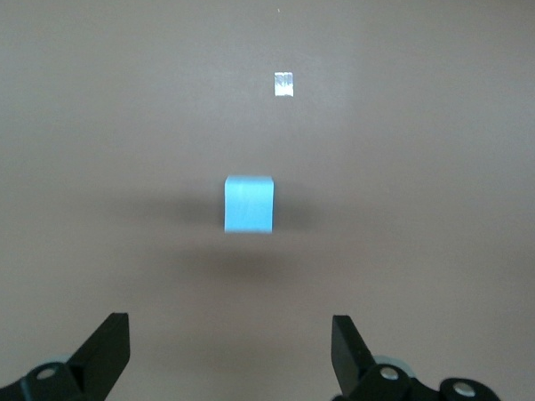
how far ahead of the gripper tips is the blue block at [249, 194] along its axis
approx. 0.264 metres
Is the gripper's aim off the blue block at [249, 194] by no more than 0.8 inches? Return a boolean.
false
